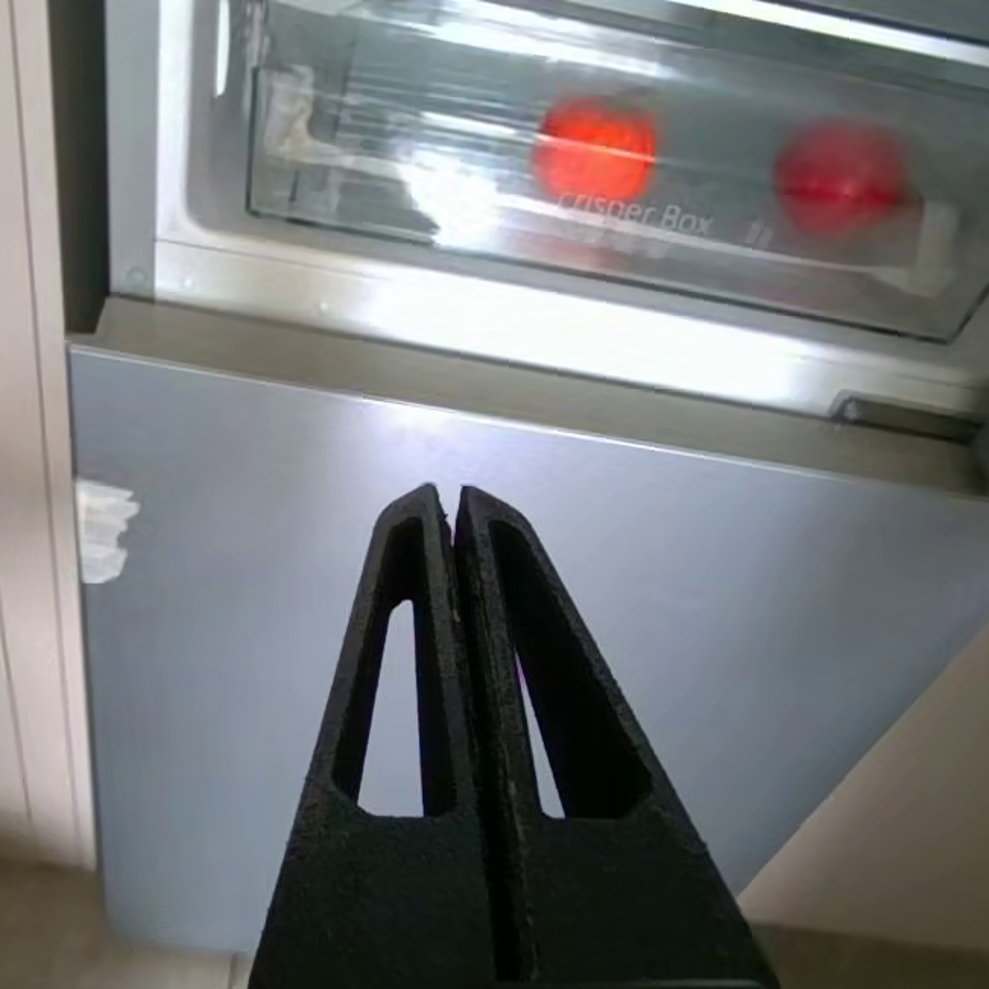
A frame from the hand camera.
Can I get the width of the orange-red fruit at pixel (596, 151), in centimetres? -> Best guess: 6.8cm.
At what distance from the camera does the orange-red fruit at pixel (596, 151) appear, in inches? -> Its depth is about 22.4in.
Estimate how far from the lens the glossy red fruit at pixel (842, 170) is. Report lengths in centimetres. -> Its depth is about 56.7cm.
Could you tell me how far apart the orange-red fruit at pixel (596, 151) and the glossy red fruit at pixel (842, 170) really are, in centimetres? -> Close to 14.2cm.
